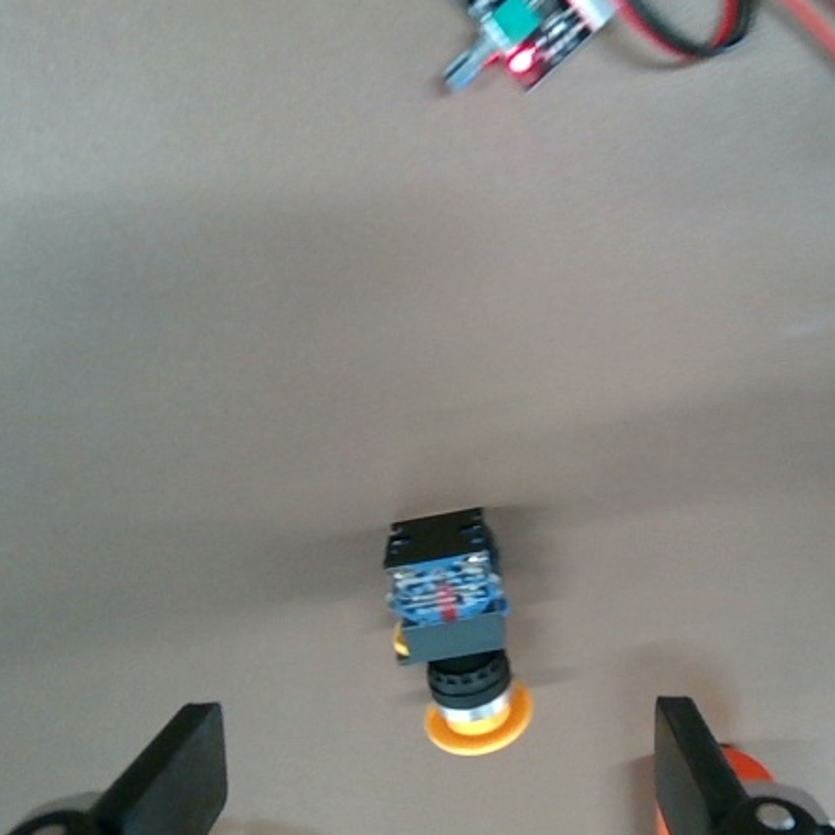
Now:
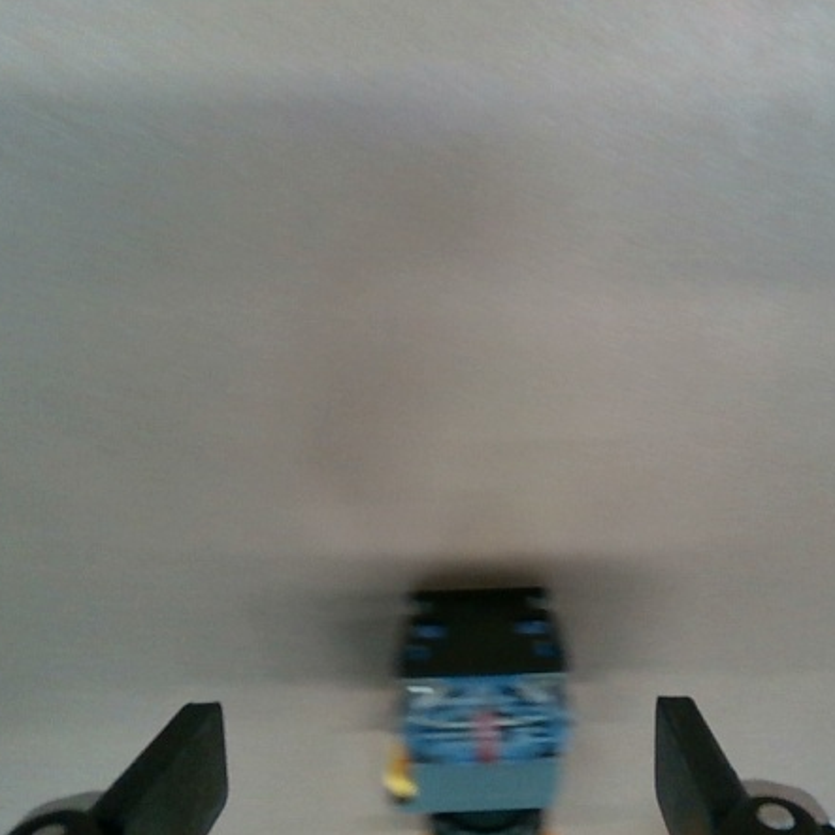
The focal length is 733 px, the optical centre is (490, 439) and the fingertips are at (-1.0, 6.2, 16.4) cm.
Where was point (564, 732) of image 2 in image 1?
[498, 592]
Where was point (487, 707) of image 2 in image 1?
[443, 581]
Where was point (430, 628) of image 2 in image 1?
[400, 540]
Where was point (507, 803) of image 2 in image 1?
[471, 649]
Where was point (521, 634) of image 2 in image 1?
[463, 534]
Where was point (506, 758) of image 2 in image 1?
[463, 616]
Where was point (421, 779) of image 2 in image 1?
[408, 639]
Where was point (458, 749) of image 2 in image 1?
[429, 613]
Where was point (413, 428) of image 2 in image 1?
[367, 410]
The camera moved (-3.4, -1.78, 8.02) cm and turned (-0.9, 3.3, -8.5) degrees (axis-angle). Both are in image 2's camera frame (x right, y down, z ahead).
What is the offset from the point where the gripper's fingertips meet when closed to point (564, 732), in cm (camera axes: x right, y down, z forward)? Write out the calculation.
In image 1: (498, 592)
Lens distortion: small
Corrected for the turn = (498, 592) rotated by (0.9, -3.3, 8.5) degrees = (434, 577)
Disparity in y = 577 − 732 = -155 px
Pixels from centre = 577 − 439 = 138 px
Depth = (focal length × move down − pixels from centre × move ahead) ÷ disparity = (733 × (-1.78) − 138 × 8.02) ÷ (-155) = (-1304.74 − 1106.76) ÷ (-155) = -2411.5 ÷ (-155) = 15.6 cm
Right of the camera = (x − centre x) × depth ÷ focal length = (564 − 490) × 15.6 ÷ 733 = 1.6 cm
Down from the camera = (y − centre y) × depth ÷ focal length = (732 − 439) × 15.6 ÷ 733 = 6.2 cm
Offset = (right, down, depth) − fingertips = (1.6, 6.2, 15.6) − (-1.0, 6.2, 16.4) = (2.6, 0.0, -0.8) cm
Is that point where the fingertips would close? maybe
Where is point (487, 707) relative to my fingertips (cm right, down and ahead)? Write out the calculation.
In image 1: (443, 581)
Lens distortion: small
Corrected for the turn = (443, 581) rotated by (0.9, -3.3, 8.5) degrees = (381, 558)
Disparity in y = 558 − 707 = -149 px
Pixels from centre = 558 − 439 = 119 px
Depth = (focal length × move down − pixels from centre × move ahead) ÷ disparity = (733 × (-1.78) − 119 × 8.02) ÷ (-149) = (-1304.74 − 954.38) ÷ (-149) = -2259.12 ÷ (-149) = 15.2 cm
Right of the camera = (x − centre x) × depth ÷ focal length = (487 − 490) × 15.2 ÷ 733 = -0.1 cm
Down from the camera = (y − centre y) × depth ÷ focal length = (707 − 439) × 15.2 ÷ 733 = 5.6 cm
Offset = (right, down, depth) − fingertips = (-0.1, 5.6, 15.2) − (-1.0, 6.2, 16.4) = (0.9, -0.6, -1.2) cm
Is that point where the fingertips would close? yes
